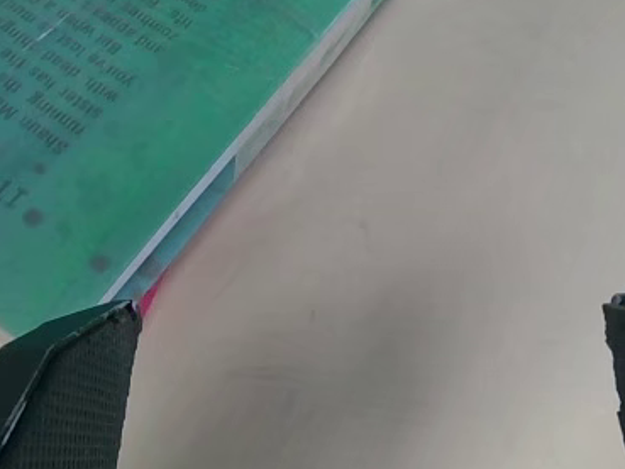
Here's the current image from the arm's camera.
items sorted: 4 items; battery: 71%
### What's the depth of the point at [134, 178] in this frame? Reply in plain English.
The z-distance from the camera to the point at [134, 178] is 14.1 centimeters.

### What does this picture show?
A green printed item that looks like a book lies at the upper left of a plain pale surface, with dark gripper fingers at the lower left and right edges.

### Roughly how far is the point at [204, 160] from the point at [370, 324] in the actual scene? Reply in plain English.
The Euclidean distance from the point at [204, 160] to the point at [370, 324] measures 6.5 centimeters.

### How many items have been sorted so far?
4 items

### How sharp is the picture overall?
Soft and slightly blurry

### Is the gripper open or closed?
The gripper is open.

